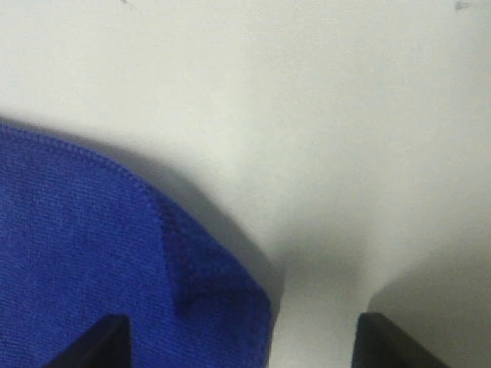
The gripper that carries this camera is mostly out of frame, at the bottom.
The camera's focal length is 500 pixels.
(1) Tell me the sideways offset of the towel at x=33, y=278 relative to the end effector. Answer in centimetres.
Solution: Left by 6.8 cm
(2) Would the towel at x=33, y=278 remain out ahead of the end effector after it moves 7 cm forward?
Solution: No
